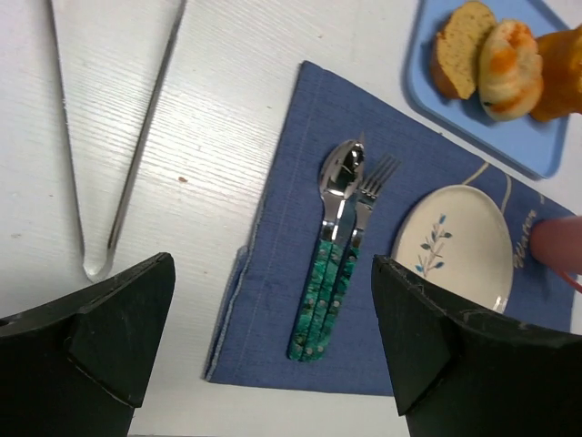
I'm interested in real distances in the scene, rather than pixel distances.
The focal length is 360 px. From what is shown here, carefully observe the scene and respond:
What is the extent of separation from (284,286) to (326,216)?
7.7 centimetres

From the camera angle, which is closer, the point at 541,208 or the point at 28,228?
the point at 28,228

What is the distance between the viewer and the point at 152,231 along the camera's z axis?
279 millimetres

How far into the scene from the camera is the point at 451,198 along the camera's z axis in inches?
16.39

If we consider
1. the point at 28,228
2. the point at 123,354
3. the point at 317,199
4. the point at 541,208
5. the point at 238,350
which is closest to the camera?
the point at 123,354

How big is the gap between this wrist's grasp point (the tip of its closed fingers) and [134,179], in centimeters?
17.0

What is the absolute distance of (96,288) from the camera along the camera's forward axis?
0.104 m

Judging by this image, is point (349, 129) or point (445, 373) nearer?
point (445, 373)

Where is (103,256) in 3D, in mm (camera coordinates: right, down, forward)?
(-135, 25, 264)

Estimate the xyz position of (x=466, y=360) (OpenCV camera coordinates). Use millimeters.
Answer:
(37, 28, 71)

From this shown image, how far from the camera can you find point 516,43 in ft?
1.335

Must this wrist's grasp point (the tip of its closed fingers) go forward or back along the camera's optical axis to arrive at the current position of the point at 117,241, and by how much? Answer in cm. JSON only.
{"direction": "forward", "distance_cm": 11.9}

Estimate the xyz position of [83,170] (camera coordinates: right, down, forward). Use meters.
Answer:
(-0.145, -0.037, 0.256)

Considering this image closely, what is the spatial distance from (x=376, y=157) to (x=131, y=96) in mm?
237

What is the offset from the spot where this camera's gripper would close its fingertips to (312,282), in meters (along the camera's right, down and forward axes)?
(0.032, 0.040, 0.185)

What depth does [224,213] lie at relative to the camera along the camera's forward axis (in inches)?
11.94

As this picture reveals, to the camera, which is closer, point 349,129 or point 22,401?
point 22,401

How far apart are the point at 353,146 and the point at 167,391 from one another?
10.40 inches

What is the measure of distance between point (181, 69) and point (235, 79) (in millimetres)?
45

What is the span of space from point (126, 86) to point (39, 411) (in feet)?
0.819

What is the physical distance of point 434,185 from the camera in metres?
0.408

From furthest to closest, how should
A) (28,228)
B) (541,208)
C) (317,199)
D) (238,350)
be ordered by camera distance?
(541,208)
(317,199)
(238,350)
(28,228)

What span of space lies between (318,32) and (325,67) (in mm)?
33

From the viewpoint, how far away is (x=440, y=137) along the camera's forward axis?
0.408 m

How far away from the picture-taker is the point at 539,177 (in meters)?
0.506

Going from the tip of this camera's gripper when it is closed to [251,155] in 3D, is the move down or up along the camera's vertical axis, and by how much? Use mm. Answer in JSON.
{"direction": "up", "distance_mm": 75}

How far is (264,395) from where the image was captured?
32.8 centimetres
